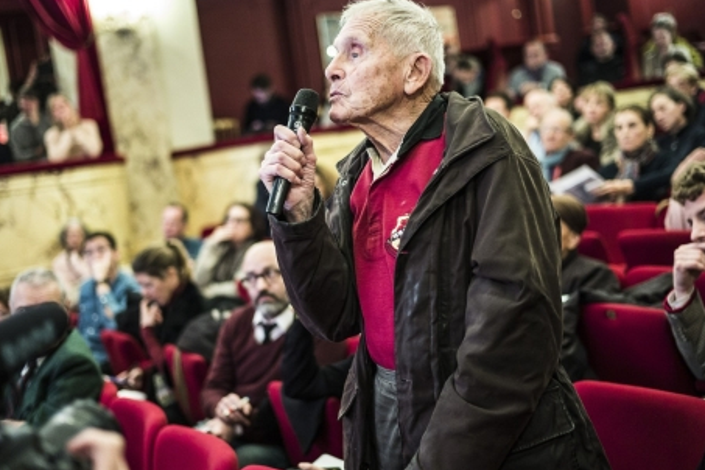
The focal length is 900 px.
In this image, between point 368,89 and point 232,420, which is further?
point 232,420

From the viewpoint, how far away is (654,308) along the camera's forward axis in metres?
2.50

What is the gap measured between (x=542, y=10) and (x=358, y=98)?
34.6 ft

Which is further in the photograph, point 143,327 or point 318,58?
point 318,58

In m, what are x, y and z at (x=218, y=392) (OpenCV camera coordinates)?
(-0.46, 0.55, 3.12)

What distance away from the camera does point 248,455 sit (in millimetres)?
2843

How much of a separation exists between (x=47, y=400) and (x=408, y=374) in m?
1.41

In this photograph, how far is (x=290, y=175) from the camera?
154cm

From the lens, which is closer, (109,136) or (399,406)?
(399,406)

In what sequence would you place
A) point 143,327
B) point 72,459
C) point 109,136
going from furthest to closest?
point 109,136 → point 143,327 → point 72,459

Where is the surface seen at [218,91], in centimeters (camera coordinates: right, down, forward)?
(-144, -154, 966)

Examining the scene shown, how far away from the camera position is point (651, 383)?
256 cm

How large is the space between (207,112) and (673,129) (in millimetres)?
4559

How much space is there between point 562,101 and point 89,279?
12.1ft

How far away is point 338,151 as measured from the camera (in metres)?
7.79

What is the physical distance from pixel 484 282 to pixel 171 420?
7.40 ft

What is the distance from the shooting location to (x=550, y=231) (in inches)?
58.8

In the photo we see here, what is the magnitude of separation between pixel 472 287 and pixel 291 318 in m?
1.66

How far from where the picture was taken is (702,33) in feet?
24.4

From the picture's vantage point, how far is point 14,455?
0.84 m

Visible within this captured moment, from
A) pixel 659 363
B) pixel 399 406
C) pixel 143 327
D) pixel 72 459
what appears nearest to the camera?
pixel 72 459

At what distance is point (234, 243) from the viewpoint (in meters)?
4.71

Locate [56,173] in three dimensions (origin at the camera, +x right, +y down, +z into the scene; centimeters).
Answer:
(-221, -46, 671)
